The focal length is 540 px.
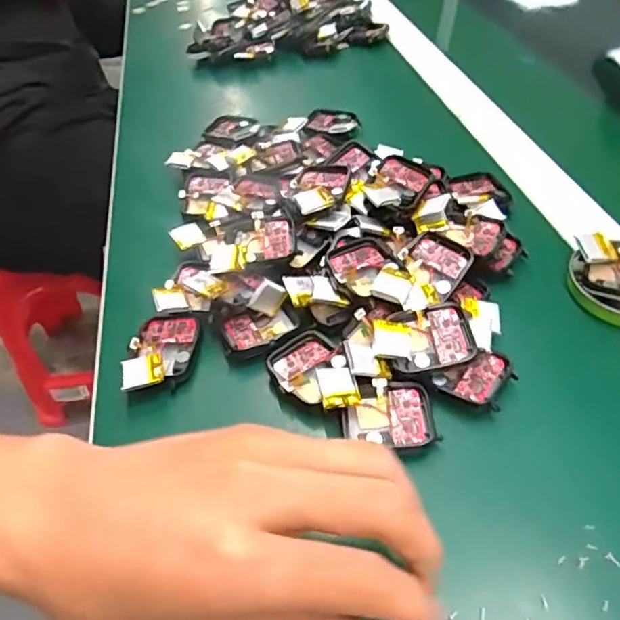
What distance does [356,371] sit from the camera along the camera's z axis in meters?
0.263

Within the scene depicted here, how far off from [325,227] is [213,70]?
345mm

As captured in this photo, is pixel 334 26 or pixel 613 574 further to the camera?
pixel 334 26

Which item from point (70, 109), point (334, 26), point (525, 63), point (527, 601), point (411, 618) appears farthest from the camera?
point (525, 63)

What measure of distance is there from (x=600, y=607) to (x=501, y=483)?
56 millimetres

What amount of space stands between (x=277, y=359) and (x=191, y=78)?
42.8cm

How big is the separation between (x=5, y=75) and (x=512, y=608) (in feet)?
2.675

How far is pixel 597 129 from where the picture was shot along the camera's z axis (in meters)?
1.174

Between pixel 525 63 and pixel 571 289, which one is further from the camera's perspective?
pixel 525 63

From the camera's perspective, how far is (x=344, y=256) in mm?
317

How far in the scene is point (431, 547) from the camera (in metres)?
0.184

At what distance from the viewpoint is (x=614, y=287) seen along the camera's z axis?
307mm

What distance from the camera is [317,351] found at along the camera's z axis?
296mm

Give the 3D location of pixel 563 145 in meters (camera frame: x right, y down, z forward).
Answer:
(0.551, -0.358, 1.183)

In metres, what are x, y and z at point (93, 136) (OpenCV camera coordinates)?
(-0.309, -0.247, 0.776)

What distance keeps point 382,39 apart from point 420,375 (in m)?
0.465

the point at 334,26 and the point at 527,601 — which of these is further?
the point at 334,26

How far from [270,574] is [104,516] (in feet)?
0.205

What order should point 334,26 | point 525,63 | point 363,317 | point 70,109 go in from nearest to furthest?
point 363,317 < point 334,26 < point 70,109 < point 525,63

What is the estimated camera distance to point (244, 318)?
1.036ft

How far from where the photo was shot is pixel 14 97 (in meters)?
0.715

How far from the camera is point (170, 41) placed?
672 millimetres

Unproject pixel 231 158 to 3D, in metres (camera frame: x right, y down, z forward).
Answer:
(-0.060, -0.116, 0.419)
